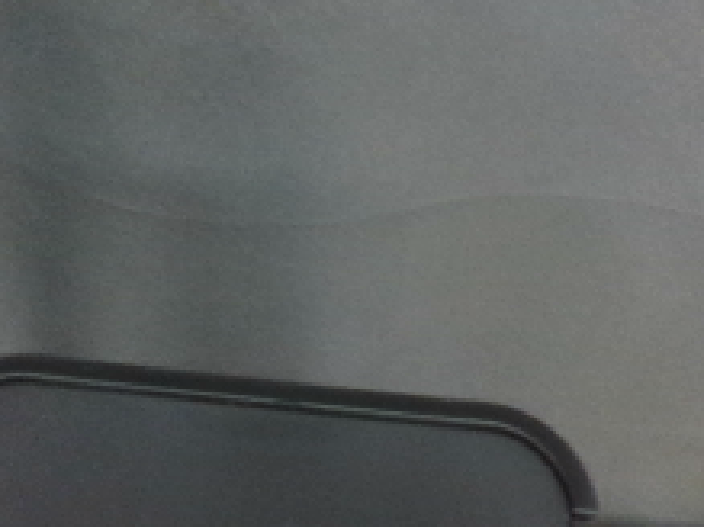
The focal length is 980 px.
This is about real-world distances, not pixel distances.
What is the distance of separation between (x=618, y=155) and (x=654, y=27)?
5.2 cm

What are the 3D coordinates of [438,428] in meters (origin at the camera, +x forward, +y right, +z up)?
(0.176, 0.015, -0.029)

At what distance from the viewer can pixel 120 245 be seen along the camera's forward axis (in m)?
0.359

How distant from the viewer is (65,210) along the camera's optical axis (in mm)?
351

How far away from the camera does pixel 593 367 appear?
0.421 m

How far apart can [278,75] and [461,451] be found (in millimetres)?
159

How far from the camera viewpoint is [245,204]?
0.337 meters

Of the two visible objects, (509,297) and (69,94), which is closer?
(69,94)

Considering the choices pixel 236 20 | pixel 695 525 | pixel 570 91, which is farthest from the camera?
pixel 695 525

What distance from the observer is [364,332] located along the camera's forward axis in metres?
0.393

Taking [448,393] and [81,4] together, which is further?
[448,393]

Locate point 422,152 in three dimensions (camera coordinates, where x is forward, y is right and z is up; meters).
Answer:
(0.328, 0.024, 0.037)

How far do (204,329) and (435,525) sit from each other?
235 millimetres

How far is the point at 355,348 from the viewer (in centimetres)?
40.0

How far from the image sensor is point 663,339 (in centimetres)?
40.4

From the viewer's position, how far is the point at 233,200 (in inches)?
13.26

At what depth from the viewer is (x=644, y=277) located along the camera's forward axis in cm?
38.0

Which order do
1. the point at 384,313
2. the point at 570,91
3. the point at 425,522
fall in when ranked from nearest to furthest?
1. the point at 425,522
2. the point at 570,91
3. the point at 384,313

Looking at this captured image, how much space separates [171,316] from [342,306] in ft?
0.214

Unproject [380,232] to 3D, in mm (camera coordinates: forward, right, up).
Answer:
(353, 10, 11)

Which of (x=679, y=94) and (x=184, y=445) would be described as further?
(x=679, y=94)

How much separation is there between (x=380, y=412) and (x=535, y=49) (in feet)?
0.546
